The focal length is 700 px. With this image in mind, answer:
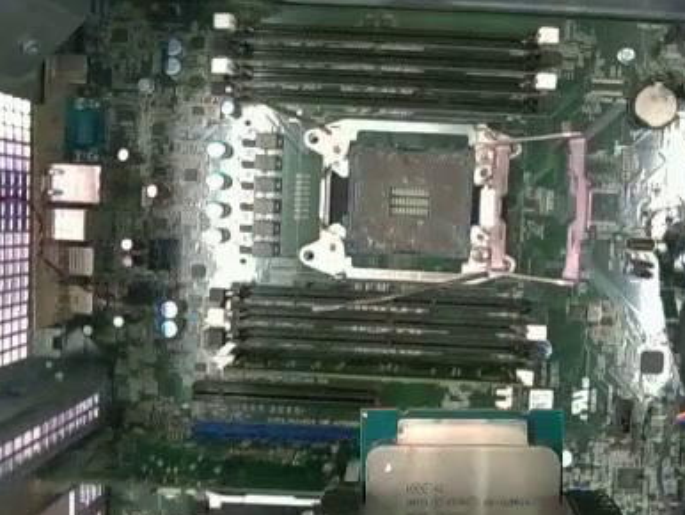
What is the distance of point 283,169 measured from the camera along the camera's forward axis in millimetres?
345

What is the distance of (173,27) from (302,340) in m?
0.163

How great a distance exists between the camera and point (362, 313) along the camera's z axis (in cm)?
34.3

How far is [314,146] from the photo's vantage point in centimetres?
34.0

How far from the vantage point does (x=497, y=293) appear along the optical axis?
335 millimetres

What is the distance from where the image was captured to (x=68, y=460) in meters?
0.316

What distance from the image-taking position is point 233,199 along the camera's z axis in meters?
0.348

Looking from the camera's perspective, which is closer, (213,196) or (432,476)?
(432,476)

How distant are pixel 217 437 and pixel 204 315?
0.059 meters

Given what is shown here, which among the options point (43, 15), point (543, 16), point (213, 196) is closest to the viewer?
point (43, 15)

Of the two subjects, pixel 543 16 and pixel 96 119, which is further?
pixel 96 119

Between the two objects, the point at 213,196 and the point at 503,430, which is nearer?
the point at 503,430

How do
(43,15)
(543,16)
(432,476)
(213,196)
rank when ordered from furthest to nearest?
(213,196)
(543,16)
(43,15)
(432,476)

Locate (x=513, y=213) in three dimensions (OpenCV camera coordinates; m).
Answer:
(0.083, -0.021, 0.333)

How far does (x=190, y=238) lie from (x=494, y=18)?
0.181 meters

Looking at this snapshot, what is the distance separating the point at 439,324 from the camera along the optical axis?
0.338 metres

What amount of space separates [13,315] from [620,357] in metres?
0.275

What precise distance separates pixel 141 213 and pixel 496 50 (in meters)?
0.189

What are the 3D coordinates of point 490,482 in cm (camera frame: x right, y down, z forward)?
(3.2, 4.8, 14.8)

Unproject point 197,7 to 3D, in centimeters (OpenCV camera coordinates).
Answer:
(-6.9, -12.0, 34.6)

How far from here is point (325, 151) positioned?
1.112 feet

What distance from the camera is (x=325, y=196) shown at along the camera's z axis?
341 millimetres

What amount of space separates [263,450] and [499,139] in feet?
0.594
